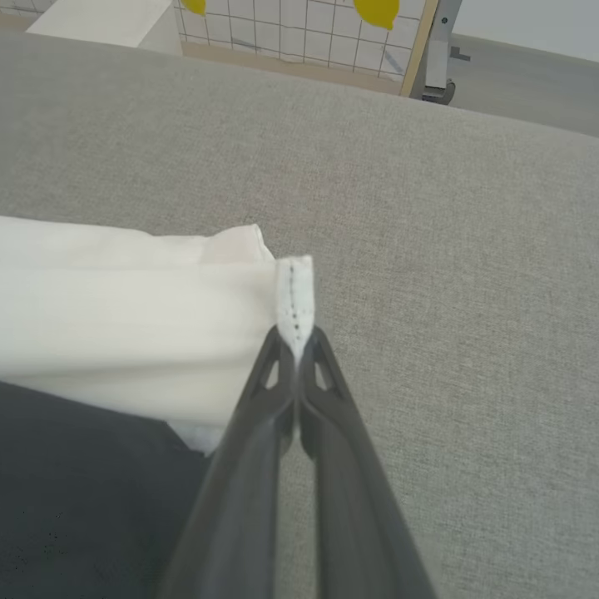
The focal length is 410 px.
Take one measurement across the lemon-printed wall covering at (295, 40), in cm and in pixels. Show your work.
Actual span ≈ 43.0 cm
Endpoints: (182, 40), (415, 40)
Apparent span = 415 − 182 = 233 px
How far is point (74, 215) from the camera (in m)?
0.230
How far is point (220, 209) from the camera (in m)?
0.237
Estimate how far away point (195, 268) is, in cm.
18.8
